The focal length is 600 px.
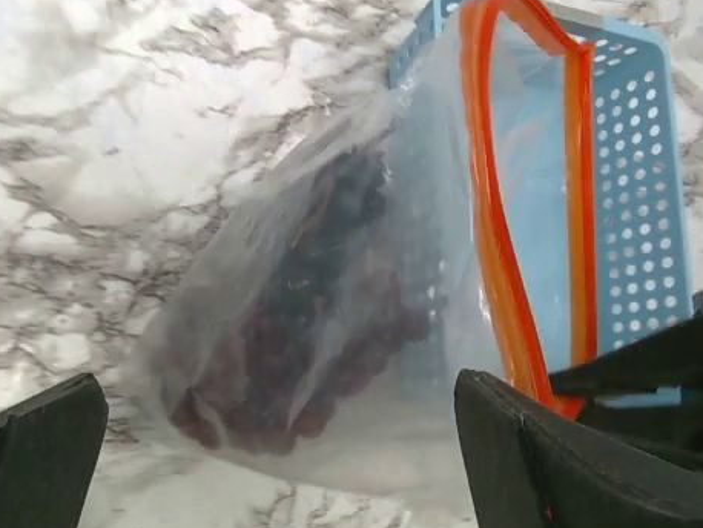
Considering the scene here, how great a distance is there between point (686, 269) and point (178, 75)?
0.390 m

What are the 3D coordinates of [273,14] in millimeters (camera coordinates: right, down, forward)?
(-58, -183, 452)

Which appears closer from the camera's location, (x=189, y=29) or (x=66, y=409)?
(x=66, y=409)

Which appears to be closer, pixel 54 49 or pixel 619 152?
pixel 54 49

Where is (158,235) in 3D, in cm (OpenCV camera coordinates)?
(-12.5, -1.8, 38.5)

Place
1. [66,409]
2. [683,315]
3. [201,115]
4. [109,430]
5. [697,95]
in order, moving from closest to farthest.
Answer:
1. [66,409]
2. [109,430]
3. [201,115]
4. [683,315]
5. [697,95]

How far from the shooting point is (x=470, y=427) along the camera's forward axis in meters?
0.140

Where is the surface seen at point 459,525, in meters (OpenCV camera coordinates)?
(0.079, 0.192, 0.433)

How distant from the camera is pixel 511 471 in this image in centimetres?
11.1

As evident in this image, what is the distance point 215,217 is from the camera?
40.3 centimetres

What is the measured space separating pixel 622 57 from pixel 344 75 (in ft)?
0.730

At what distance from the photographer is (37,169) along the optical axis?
362mm

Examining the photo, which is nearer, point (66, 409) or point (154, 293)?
point (66, 409)

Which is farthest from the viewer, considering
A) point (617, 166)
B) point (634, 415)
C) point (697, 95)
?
point (697, 95)

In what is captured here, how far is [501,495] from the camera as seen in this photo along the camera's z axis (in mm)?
117

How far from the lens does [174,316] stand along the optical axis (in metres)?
0.356

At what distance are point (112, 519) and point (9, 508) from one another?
0.284 m

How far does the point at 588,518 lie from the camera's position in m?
0.082

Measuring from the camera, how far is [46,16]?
38.3 centimetres

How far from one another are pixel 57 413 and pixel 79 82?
12.97 inches

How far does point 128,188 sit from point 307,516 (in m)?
0.246

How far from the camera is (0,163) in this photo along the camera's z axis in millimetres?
354

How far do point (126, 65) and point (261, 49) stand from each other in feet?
0.320
